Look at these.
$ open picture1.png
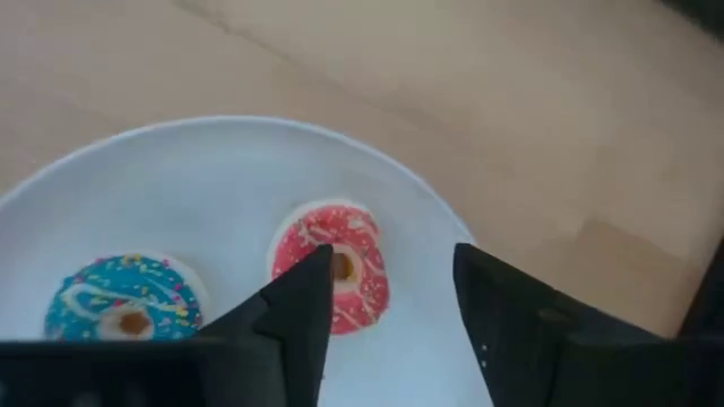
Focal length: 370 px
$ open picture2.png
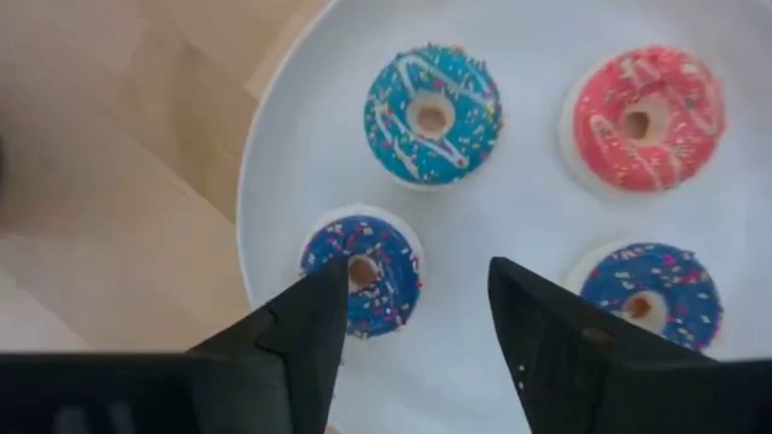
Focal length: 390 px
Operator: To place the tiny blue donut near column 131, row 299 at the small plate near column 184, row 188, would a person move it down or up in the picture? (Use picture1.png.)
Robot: up
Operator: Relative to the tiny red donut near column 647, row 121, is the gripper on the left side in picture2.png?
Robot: yes
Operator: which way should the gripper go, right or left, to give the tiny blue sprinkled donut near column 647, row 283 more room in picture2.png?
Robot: left
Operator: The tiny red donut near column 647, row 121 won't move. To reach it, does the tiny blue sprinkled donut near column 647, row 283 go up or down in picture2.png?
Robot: up
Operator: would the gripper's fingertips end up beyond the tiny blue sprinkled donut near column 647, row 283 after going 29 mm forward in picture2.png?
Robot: yes
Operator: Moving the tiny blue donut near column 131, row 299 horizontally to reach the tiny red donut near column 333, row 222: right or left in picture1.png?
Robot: right
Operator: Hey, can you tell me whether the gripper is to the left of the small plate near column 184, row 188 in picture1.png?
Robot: no
